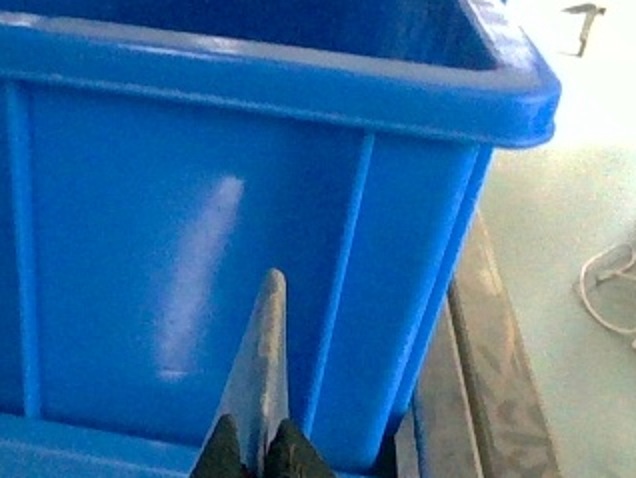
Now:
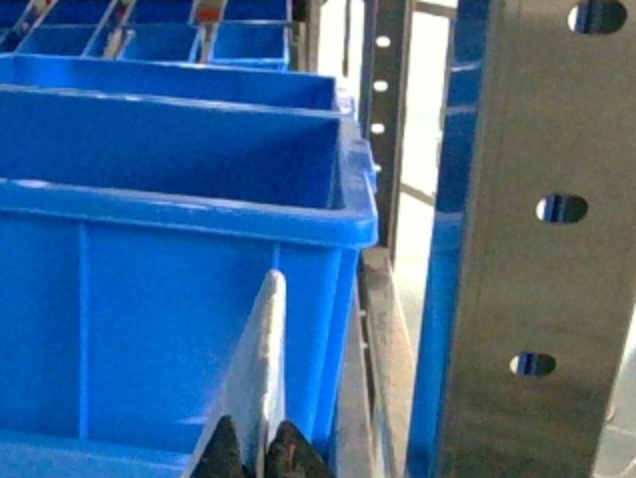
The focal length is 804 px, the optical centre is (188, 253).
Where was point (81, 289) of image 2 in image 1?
[19, 194]
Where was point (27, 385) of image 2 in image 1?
out of view
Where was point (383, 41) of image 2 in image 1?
out of view
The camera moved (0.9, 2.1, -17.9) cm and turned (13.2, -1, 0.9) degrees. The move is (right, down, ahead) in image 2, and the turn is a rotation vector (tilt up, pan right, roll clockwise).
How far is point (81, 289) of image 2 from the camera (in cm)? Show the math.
In image 1: (19, 194)
Lens distortion: small
Without the rotation = (19, 194) rotated by (-13.2, 1, -0.9) degrees = (33, 383)
Parallax in y = 383 − 289 = 94 px
Pixels from centre = 383 − 253 = 130 px
Depth = (focal length × move down − pixels from centre × move ahead) ÷ parallax = (804 × 2.1 − 130 × (-17.9)) ÷ 94 = (1688.4 − (-2327)) ÷ 94 = 4015.4 ÷ 94 = 42.7 cm
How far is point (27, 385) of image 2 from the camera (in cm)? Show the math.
In image 1: out of view, so can't triangulate
Depth ≈ 45.3 cm
